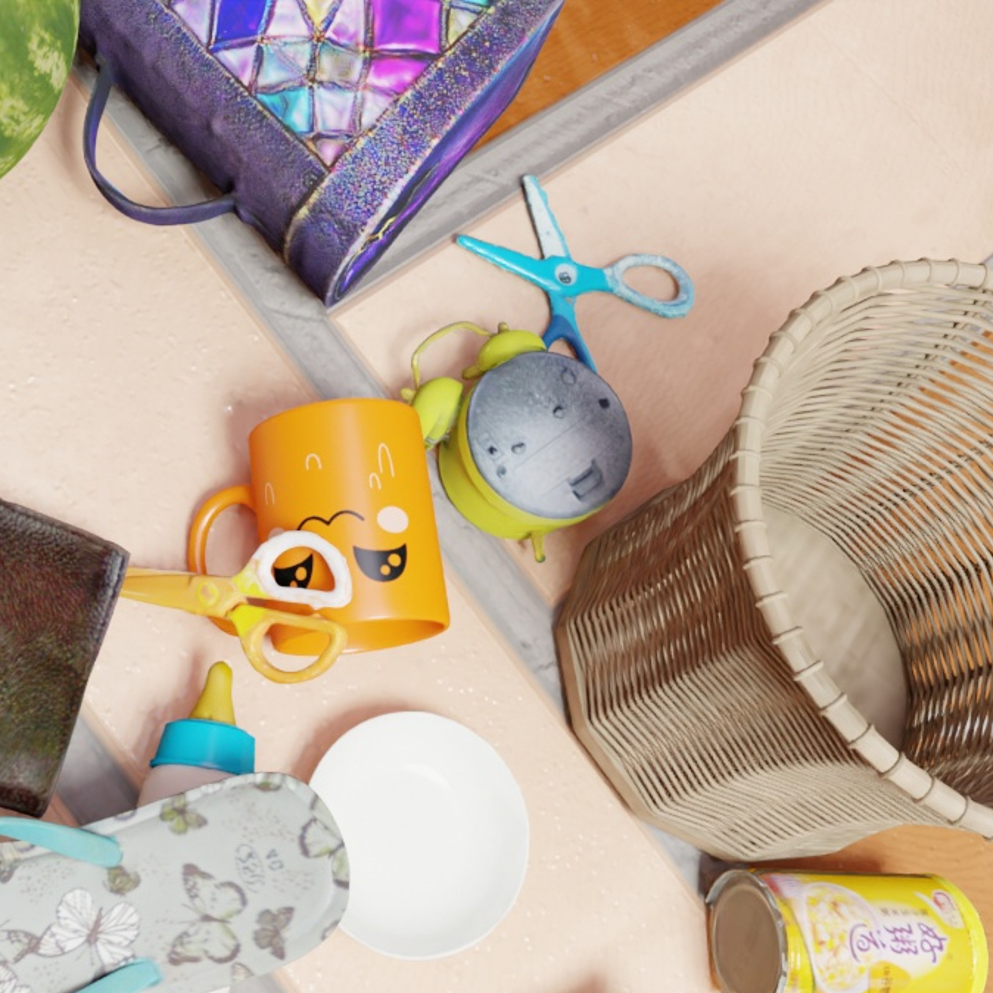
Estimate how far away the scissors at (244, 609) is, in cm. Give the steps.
Opposite edges: (127, 570), (318, 676)
Physical span parallel to the image plane ≈ 9.1 cm
Span in pixels = √((318 - 127)² + (676 - 570)²) = 218 px
Focal length ≈ 1350 px
Distance from the camera = focal length × physical span / span in pixels = 1350 × 9.1 / 218 = 56.4 cm
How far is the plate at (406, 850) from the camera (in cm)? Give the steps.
Opposite edges: (418, 711), (418, 960)
Physical span parallel to the image plane ≈ 10.8 cm
Span in pixels = 960 - 711 = 249 px
Distance from the camera = focal length × physical span / span in pixels = 1350 × 10.8 / 249 = 58.6 cm
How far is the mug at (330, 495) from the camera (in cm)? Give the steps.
Opposite edges: (186, 534), (439, 534)
Physical span parallel to the image plane ≈ 11.1 cm
Span in pixels = 439 - 186 = 253 px
Distance from the camera = focal length × physical span / span in pixels = 1350 × 11.1 / 253 = 59.2 cm
